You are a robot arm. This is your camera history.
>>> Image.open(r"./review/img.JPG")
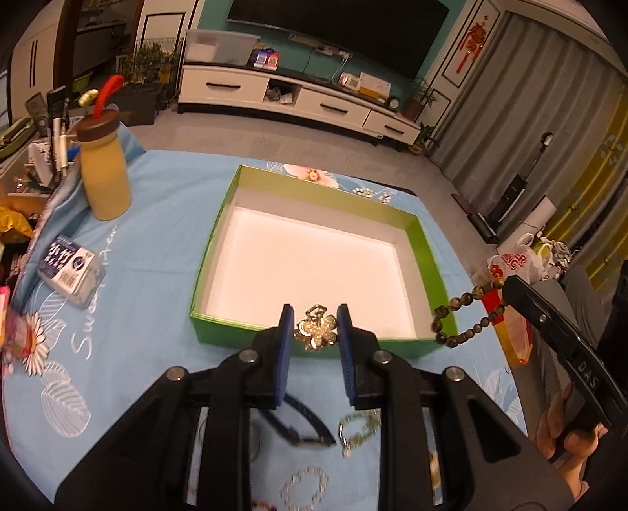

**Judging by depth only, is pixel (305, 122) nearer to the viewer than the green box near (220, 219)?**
nope

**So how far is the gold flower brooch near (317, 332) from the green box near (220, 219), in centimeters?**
16.3

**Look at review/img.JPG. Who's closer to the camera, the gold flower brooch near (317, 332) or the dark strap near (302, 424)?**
gold flower brooch

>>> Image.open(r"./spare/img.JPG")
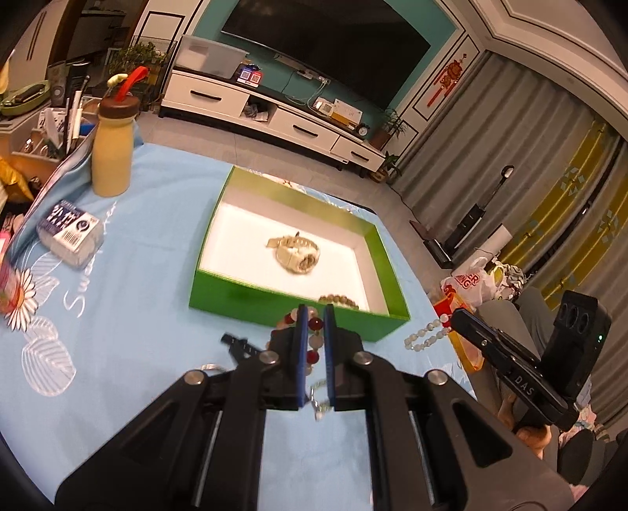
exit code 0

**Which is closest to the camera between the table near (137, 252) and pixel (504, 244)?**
table near (137, 252)

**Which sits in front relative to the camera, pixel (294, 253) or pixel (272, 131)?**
pixel (294, 253)

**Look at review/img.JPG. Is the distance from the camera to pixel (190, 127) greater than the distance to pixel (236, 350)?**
yep

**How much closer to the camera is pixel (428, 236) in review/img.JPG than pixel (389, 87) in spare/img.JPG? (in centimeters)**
136.5

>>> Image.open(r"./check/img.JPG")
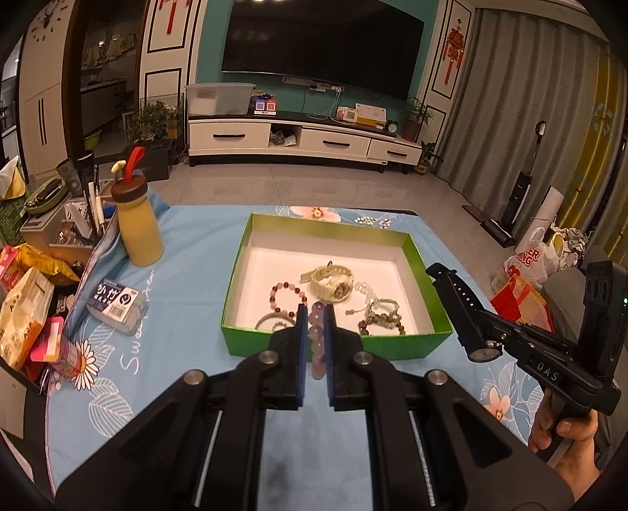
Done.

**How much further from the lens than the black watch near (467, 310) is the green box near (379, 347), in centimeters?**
9.5

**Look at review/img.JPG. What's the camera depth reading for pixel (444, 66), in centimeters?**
160.8

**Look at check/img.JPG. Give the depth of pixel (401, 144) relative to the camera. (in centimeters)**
193.9

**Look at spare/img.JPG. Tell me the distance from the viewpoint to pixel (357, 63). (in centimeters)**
160.5

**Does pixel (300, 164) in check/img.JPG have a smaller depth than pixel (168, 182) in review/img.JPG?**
nope

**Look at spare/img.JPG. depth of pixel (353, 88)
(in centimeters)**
179.7

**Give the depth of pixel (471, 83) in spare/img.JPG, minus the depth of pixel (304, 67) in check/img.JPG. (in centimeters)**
29.7

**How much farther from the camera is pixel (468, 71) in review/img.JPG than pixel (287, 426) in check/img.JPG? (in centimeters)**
141.8

